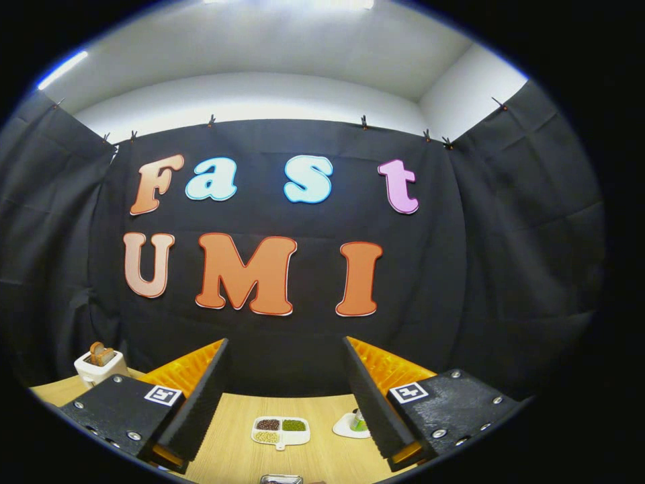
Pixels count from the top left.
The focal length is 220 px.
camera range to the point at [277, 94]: 972 mm
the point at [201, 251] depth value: 706 mm
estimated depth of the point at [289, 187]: 793 mm
